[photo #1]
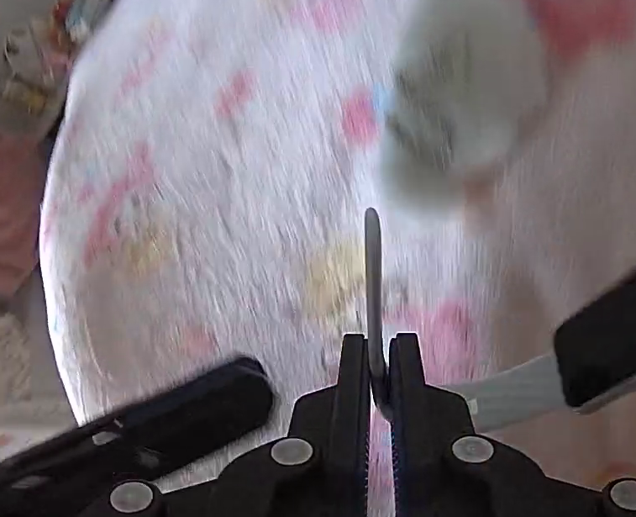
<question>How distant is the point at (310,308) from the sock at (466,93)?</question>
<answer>11.8 cm</answer>
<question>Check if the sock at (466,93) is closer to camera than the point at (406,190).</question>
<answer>yes</answer>
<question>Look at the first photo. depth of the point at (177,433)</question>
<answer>12.5 cm</answer>
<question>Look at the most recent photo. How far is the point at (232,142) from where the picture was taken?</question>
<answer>29.1 cm</answer>
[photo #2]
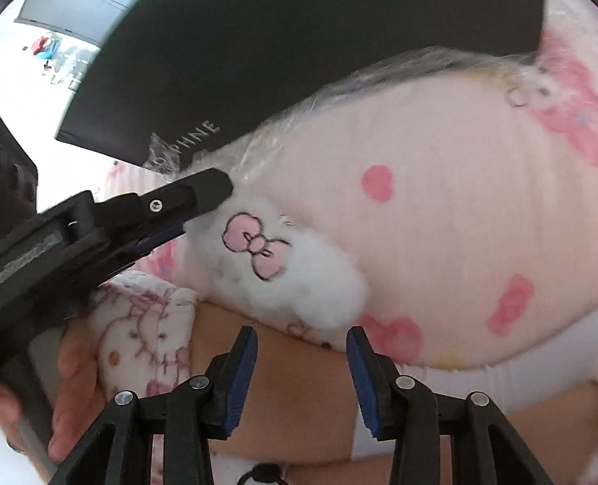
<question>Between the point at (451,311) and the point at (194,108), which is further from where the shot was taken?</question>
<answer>the point at (194,108)</answer>
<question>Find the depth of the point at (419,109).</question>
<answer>11.2 cm</answer>
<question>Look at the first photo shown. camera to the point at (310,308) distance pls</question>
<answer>23.8 cm</answer>
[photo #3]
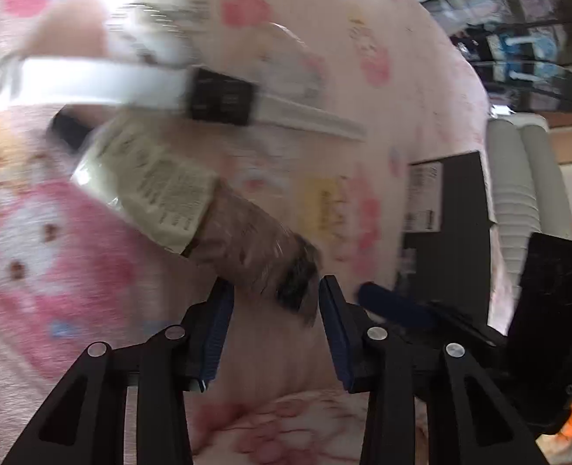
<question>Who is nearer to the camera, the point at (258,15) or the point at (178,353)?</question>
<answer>the point at (178,353)</answer>
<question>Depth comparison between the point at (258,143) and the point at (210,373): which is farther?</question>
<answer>the point at (258,143)</answer>
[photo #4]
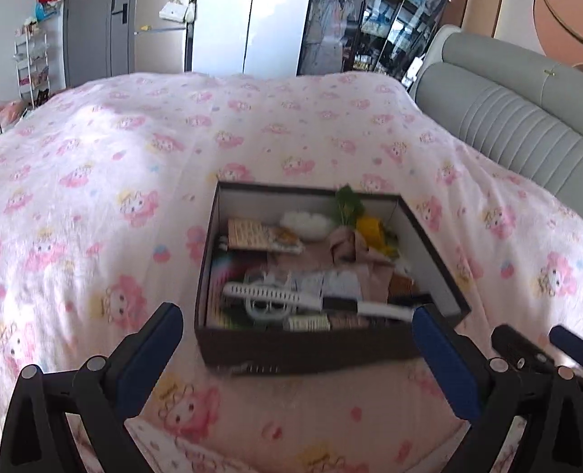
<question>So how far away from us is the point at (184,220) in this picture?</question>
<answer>44.2 cm</answer>
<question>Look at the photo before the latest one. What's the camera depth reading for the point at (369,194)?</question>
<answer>19.3 cm</answer>
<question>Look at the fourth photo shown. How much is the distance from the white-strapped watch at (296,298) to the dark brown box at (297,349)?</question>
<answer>6.6 cm</answer>
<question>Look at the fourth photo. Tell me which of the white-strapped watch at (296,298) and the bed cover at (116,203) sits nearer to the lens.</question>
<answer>the white-strapped watch</answer>
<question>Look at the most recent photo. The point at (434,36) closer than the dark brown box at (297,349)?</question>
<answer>no</answer>
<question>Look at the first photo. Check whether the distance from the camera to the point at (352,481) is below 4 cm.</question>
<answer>no</answer>
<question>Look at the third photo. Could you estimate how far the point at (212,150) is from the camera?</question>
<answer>9.9 cm</answer>
